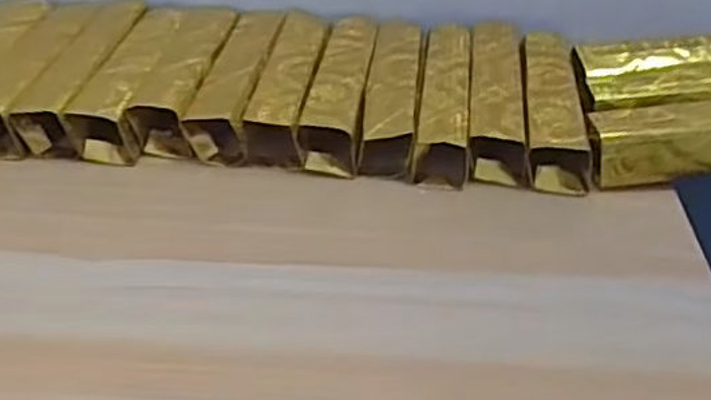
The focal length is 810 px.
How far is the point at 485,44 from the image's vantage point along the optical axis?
47.5 cm

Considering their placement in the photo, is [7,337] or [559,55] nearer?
[7,337]

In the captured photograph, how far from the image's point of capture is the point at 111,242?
396 mm

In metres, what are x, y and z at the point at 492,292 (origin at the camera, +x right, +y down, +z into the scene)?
(0.059, 0.040, 0.348)

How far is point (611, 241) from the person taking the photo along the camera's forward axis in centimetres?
38.1

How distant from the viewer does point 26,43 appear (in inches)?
18.18

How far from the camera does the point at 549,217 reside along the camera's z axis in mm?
395

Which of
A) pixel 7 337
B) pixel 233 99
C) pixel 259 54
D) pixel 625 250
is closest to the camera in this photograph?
pixel 7 337

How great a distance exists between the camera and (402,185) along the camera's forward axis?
406mm

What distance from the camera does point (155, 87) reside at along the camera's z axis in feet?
1.38

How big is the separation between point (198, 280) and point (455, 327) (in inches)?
4.40

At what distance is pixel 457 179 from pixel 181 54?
0.17m

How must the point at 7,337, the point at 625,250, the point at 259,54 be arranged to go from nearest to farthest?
1. the point at 7,337
2. the point at 625,250
3. the point at 259,54

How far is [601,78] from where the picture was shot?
0.45m

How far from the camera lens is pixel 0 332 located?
0.32 m

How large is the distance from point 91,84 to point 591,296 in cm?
27.2

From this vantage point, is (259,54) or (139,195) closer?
(139,195)

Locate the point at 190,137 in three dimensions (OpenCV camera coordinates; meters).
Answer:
(-0.083, -0.032, 0.409)

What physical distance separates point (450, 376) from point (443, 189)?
0.402ft

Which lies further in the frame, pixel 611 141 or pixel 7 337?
pixel 611 141

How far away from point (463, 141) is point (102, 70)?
0.658ft

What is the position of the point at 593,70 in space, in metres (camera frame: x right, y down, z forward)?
(0.135, -0.074, 0.456)

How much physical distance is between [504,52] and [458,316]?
0.19 meters
